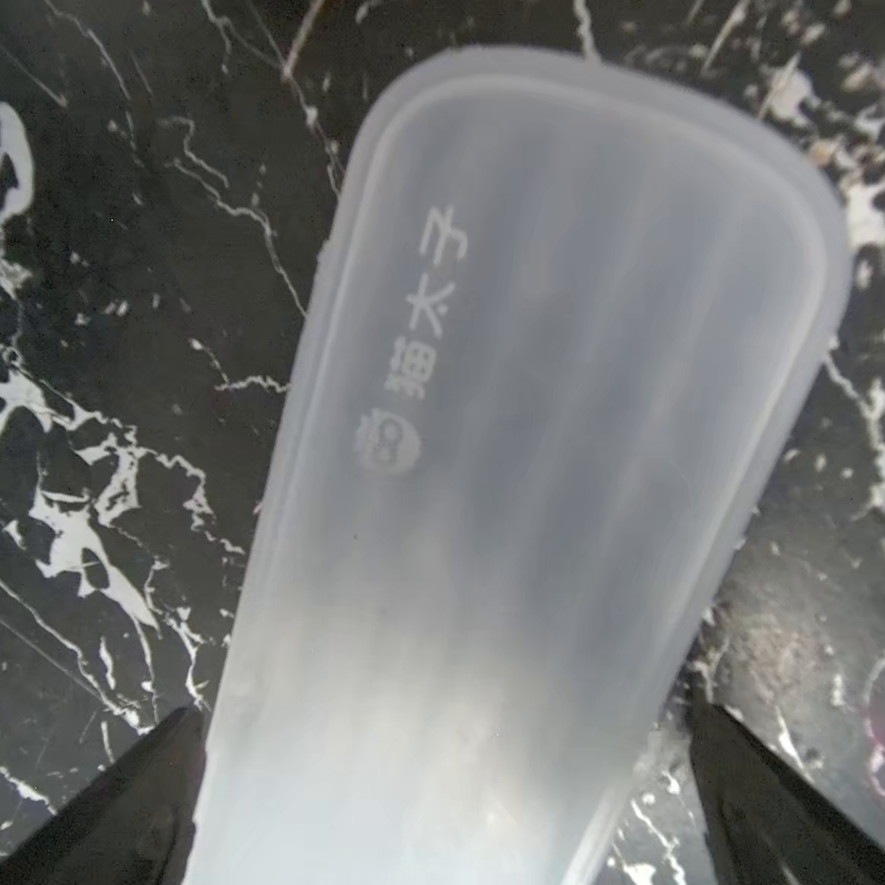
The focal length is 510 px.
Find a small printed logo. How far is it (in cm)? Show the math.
Pixel: (385, 440)
Endpoints: (355, 433), (420, 452)
Apparent size = sqrt((420 - 355)^2 + (452 - 433)^2) = 68 px
Real size: about 1.4 cm
Distance = focal length * real size / apparent size = 510 * 1.4 / 68 = 10.5 cm
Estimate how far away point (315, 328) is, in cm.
10.2
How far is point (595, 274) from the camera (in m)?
0.092
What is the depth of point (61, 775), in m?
0.136
